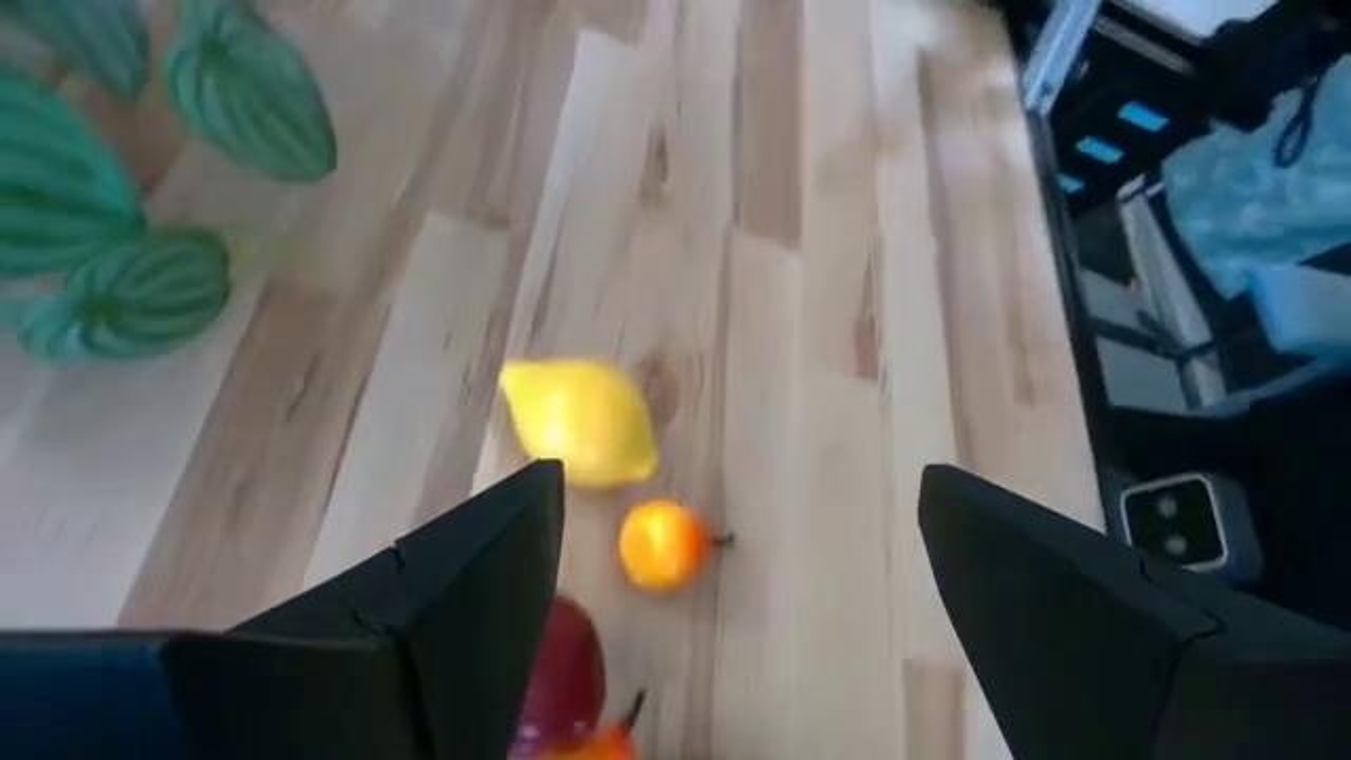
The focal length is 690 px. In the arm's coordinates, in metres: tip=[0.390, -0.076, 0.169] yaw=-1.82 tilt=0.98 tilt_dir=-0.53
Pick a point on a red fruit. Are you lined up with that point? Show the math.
Red fruit: pixel (564, 695)
Going straight down, the gripper lands at: (568, 644)
Gap right in the picture ≈ 0.001 m
Gap up in the picture ≈ -0.013 m
Picture right, in the arm's axes = (cos(yaw), sin(yaw)) = (cos(-1.82), sin(-1.82)) = (-0.247, -0.969)
Picture up, in the arm's axes = (-sin(yaw), cos(yaw)) = (0.969, -0.247)
Move = gap right × picture right + gap up × picture up = 0.001 × (-0.247, -0.969) + (-0.013) × (0.969, -0.247) = (-0.013, 0.002) m
Goal = tip + move = (0.390, -0.076) + (-0.013, 0.002) = (0.377, -0.074) m
Length of the move = √((-0.013)² + 0.002²) = 0.013 m
Lined up (within 0.02 m)? 0.013 < 0.02, so yes
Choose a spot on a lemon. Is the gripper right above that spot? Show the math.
Lemon: pixel (575, 400)
Going straight down, the gripper lands at: (568, 644)
Gap right in the picture ≈ -0.005 m
Gap up in the picture ≈ 0.079 m
Picture right, in the arm's axes = (cos(yaw), sin(yaw)) = (cos(-1.82), sin(-1.82)) = (-0.247, -0.969)
Picture up, in the arm's axes = (-sin(yaw), cos(yaw)) = (0.969, -0.247)
Move = gap right × picture right + gap up × picture up = -0.005 × (-0.247, -0.969) + 0.079 × (0.969, -0.247) = (0.078, -0.015) m
Goal = tip + move = (0.390, -0.076) + (0.078, -0.015) = (0.468, -0.091) m
Length of the move = √(0.078² + (-0.015)²) = 0.079 m
Lined up (within 0.02 m)? 0.079 ≥ 0.02, so no
